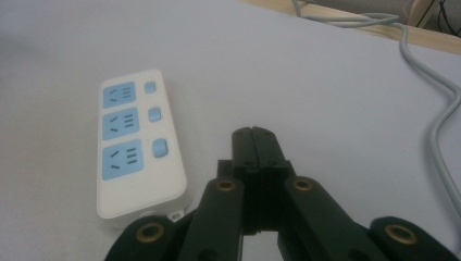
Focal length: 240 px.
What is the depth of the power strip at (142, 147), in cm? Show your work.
Real span ≈ 6.9 cm
Edges: (98, 153), (177, 143)
Apparent span = √((177 - 98)² + (153 - 143)²) = 80 px
Depth = focal length × real span / apparent span = 240 × 6.9 / 80 = 20.7 cm
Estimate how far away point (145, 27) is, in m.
0.39
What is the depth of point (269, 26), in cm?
37.6
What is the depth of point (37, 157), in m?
0.24
